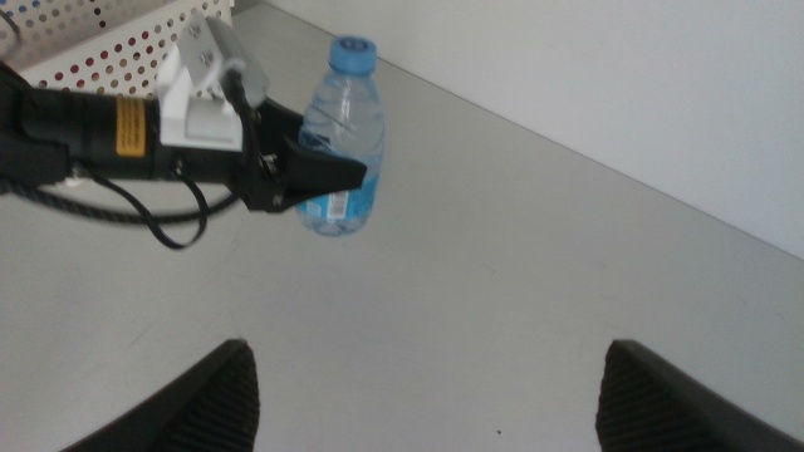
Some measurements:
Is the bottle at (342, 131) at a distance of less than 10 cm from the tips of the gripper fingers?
Nope
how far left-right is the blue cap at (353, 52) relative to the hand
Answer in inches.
Left 1.6 in
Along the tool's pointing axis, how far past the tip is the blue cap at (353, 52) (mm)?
About 302 mm
